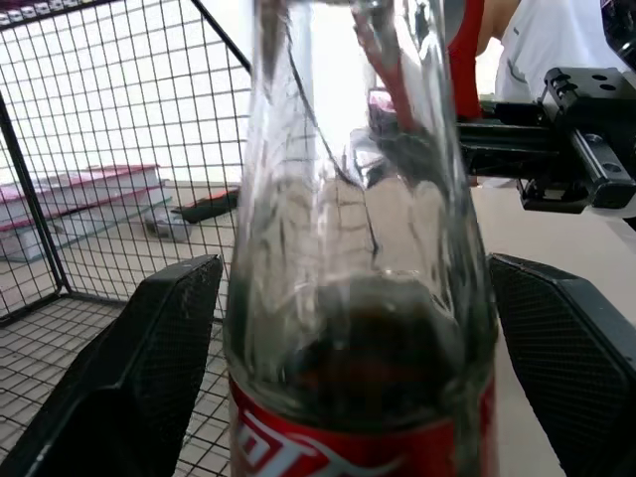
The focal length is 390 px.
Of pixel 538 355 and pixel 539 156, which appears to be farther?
pixel 539 156

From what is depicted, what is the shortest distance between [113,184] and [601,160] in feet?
1.561

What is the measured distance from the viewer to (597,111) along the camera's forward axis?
14.4cm

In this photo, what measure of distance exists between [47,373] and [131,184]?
0.303 meters

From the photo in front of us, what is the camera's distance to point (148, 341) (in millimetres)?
62

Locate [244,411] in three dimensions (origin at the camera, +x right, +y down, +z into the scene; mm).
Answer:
(-12, 29, 64)

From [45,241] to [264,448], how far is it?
322 mm

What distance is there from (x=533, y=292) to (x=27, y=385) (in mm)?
270

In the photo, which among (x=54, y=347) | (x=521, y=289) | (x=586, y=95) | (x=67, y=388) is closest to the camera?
(x=67, y=388)

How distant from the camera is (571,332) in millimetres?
67

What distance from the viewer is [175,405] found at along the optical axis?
0.069 m

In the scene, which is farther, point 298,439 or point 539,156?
point 539,156

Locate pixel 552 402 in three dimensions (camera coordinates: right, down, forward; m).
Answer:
(0.043, 0.031, 0.071)

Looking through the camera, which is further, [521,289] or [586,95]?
[586,95]

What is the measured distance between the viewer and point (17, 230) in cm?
38.5

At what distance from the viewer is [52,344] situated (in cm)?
26.7

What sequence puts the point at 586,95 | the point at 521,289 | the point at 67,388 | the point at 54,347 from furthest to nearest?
the point at 54,347 > the point at 586,95 > the point at 521,289 > the point at 67,388

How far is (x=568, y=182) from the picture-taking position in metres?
0.160

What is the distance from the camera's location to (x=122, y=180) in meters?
0.478

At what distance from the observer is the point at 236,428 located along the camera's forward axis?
0.067 meters

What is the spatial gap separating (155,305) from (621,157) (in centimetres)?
16.5

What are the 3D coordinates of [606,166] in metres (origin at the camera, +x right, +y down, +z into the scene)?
(0.098, -0.023, 0.132)

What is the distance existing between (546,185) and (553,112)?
3.0 cm
